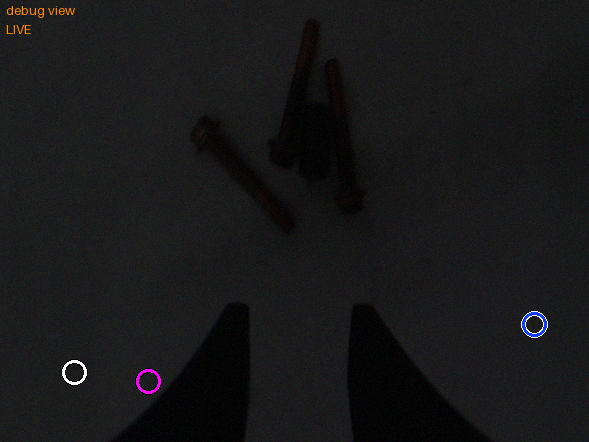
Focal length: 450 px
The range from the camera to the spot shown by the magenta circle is 10.1in.
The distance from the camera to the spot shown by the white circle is 10.0in.
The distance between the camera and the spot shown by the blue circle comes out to 11.1in.
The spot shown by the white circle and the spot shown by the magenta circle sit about 1.6in from each other.
